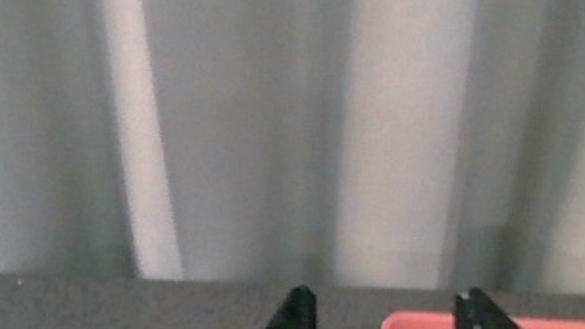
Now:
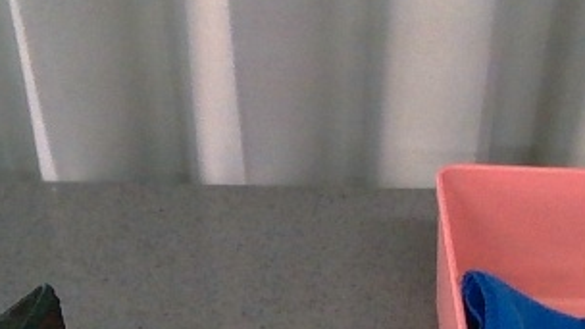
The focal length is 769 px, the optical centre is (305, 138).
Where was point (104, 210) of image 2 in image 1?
[22, 313]
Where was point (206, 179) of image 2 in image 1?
[141, 272]
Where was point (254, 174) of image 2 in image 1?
[194, 266]
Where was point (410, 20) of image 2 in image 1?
[367, 115]
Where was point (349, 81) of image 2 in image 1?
[301, 167]
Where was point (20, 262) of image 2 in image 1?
out of view
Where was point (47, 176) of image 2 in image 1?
out of view
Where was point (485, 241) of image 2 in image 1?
out of view
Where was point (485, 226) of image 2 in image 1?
out of view
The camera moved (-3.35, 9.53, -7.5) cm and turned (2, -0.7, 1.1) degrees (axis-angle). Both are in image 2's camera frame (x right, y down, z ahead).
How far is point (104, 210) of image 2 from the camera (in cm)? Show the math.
In image 1: (22, 313)
Lens distortion: small
Without the rotation = (22, 313) rotated by (-2, 0.7, -1.1) degrees = (34, 346)
Shift in y = 346 - 210 = 136 px
Pixels from centre = 346 - 138 = 208 px
Depth = (focal length * move down - pixels from centre * move ahead) / shift = (769 * 9.53 - 208 * (-7.5)) / 136 = (7328.57 - (-1560)) / 136 = 8888.57 / 136 = 65.4 cm
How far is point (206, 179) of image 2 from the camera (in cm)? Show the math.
In image 1: (141, 272)
Lens distortion: small
Without the rotation = (141, 272) rotated by (-2, 0.7, -1.1) degrees = (153, 303)
Shift in y = 303 - 179 = 124 px
Pixels from centre = 303 - 138 = 165 px
Depth = (focal length * move down - pixels from centre * move ahead) / shift = (769 * 9.53 - 165 * (-7.5)) / 124 = (7328.57 - (-1237.5)) / 124 = 8566.07 / 124 = 69.1 cm
